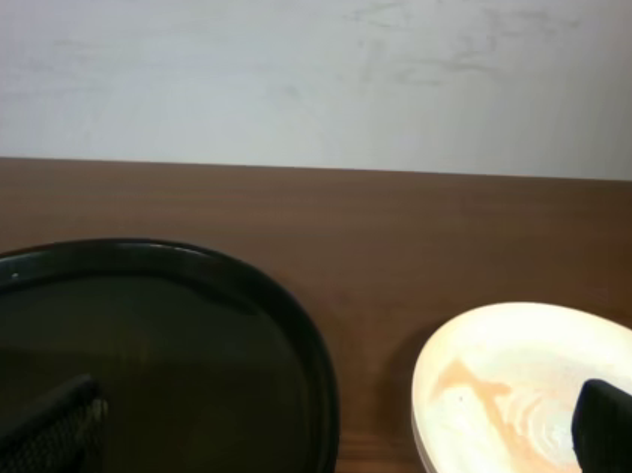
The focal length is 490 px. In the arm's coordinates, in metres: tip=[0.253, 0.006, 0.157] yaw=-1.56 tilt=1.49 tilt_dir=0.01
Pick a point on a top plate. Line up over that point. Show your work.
Top plate: at (568, 389)
Where the gripper would land: below the image
Error right in the image ≈ 0.150 m
Error up in the image ≈ 0.156 m
Image right, in the arm's axes = (cos(yaw), sin(yaw)) = (cos(-1.56), sin(-1.56)) = (0.011, -1.000)
Image up, in the arm's axes = (-sin(yaw), cos(yaw)) = (1.000, 0.011)
Move = error right × image right + error up × image up = 0.150 × (0.011, -1.000) + 0.156 × (1.000, 0.011) = (0.158, -0.148) m
Goal = tip + move = (0.253, 0.006) + (0.158, -0.148) = (0.411, -0.142) m
Distance to move = √(0.158² + (-0.148)²) = 0.216 m
Lined up before moving (within 0.02 m)? 0.216 ≥ 0.02, so no
